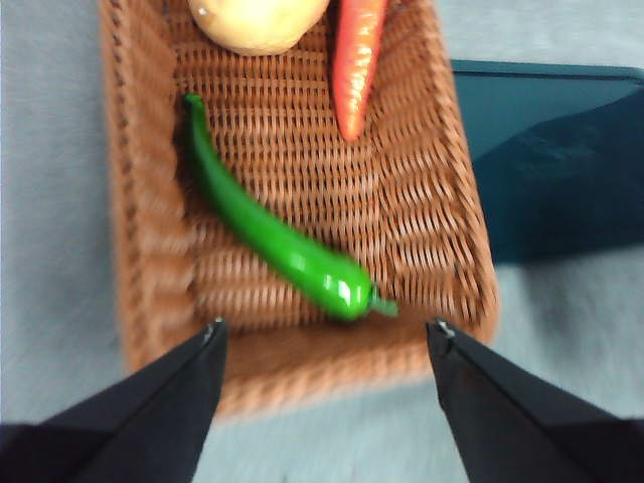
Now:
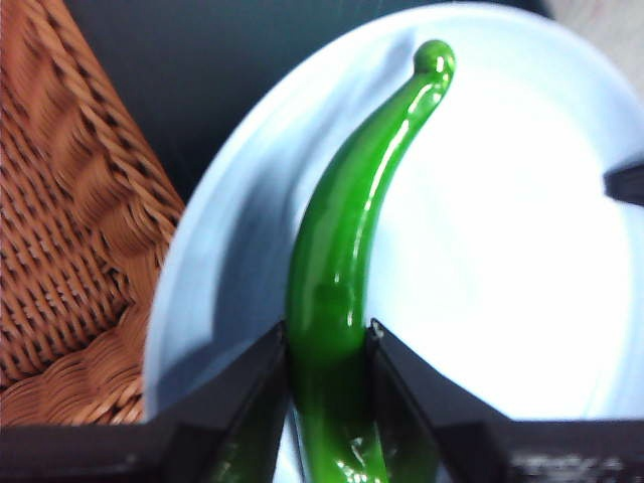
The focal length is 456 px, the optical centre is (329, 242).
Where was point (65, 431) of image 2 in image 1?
on the gripper
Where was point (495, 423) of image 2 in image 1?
on the gripper
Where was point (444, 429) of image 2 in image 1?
on the gripper
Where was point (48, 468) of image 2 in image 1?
on the gripper
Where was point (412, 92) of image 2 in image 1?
out of view
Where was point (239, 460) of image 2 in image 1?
on the gripper
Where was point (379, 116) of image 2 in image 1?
out of view
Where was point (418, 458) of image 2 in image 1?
on the gripper
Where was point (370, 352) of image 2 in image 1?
on the gripper
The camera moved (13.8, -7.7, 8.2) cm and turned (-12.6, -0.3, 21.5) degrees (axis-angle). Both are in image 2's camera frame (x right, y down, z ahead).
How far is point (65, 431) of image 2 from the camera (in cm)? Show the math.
Match in image 1: it moves with the camera, so can't triangulate
Estimated depth ≈ 5.7 cm
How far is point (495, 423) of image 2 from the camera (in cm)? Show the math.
Match in image 1: it moves with the camera, so can't triangulate
Estimated depth ≈ 5.8 cm
